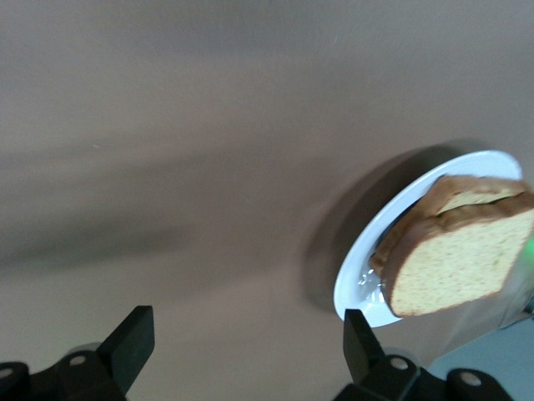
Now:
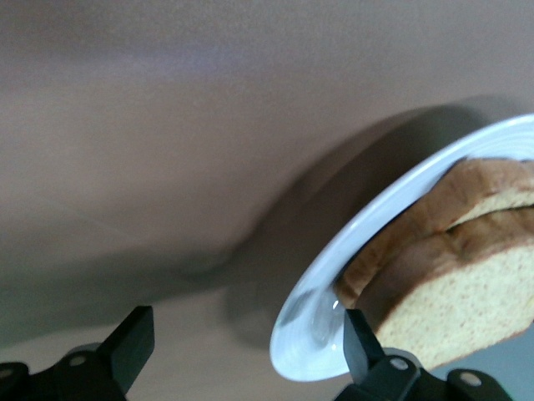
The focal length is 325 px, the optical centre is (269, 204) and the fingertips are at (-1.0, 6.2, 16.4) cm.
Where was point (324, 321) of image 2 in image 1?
[363, 282]
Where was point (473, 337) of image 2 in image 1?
[460, 288]
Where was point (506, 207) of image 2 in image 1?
[471, 203]
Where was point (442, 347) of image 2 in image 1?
[440, 293]
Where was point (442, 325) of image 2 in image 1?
[438, 273]
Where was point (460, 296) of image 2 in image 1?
[446, 253]
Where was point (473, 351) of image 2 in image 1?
[463, 301]
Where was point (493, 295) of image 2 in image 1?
[467, 255]
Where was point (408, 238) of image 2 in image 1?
[414, 221]
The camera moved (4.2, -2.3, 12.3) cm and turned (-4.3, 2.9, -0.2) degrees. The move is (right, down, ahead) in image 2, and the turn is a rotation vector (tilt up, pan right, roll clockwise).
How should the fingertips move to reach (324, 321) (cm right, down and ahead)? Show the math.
Same point in image 1: (363, 282)
Lens distortion: small
Corrected for the turn = (363, 282) rotated by (4.3, -2.9, 0.2) degrees = (344, 256)
Disparity in y = 256 - 321 = -65 px
Pixels from centre = 256 - 204 = 52 px
Depth = (focal length * move down - pixels from centre * move ahead) / disparity = (325 * (-2.3) - 52 * 12.3) / (-65) = (-747.5 - 639.6) / (-65) = -1387.1 / (-65) = 21.3 cm
Right of the camera = (x - centre x) * depth / focal length = (324 - 269) * 21.3 / 325 = 3.6 cm
Down from the camera = (y - centre y) * depth / focal length = (321 - 204) * 21.3 / 325 = 7.7 cm
Offset = (right, down, depth) - fingertips = (3.6, 7.7, 21.3) - (-1.0, 6.2, 16.4) = (4.6, 1.5, 4.9) cm
Would the fingertips close on that exact spot? no
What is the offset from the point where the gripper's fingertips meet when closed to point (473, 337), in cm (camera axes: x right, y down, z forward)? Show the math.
Same point in image 1: (460, 288)
Lens distortion: small
Corrected for the turn = (460, 288) rotated by (4.3, -2.9, 0.2) degrees = (435, 261)
Disparity in y = 261 - 337 = -76 px
Pixels from centre = 261 - 204 = 57 px
Depth = (focal length * move down - pixels from centre * move ahead) / disparity = (325 * (-2.3) - 57 * 12.3) / (-76) = (-747.5 - 701.1) / (-76) = -1448.6 / (-76) = 19.1 cm
Right of the camera: about 12.2 cm
Down from the camera: about 7.9 cm
Offset = (right, down, depth) - fingertips = (12.2, 7.9, 19.1) - (-1.0, 6.2, 16.4) = (13.2, 1.7, 2.7) cm
Would the fingertips close on that exact spot? no
